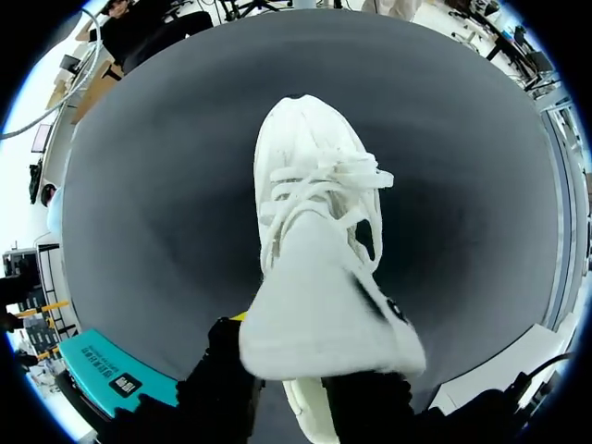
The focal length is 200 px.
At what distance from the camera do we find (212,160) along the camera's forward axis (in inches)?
7.90

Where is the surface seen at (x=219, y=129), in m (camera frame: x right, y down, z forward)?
(-0.088, -0.115, 0.200)

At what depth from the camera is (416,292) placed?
6.90 inches

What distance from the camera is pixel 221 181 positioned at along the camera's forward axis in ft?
0.653

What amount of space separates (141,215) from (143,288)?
107 millimetres

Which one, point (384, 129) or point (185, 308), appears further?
point (185, 308)

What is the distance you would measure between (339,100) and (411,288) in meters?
0.223

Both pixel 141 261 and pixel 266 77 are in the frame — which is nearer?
pixel 266 77

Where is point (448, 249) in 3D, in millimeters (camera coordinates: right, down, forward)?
(175, 26, 171)

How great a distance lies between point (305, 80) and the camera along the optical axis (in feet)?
0.620

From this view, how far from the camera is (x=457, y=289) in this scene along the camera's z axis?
0.551 ft

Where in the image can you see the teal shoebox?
[120,375]

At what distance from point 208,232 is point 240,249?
0.043 meters

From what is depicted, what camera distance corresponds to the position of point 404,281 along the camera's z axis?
0.177 meters

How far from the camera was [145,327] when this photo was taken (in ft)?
0.712

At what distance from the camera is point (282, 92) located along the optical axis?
192 millimetres

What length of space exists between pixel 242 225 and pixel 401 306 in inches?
7.58

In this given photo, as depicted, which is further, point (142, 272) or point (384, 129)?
point (142, 272)
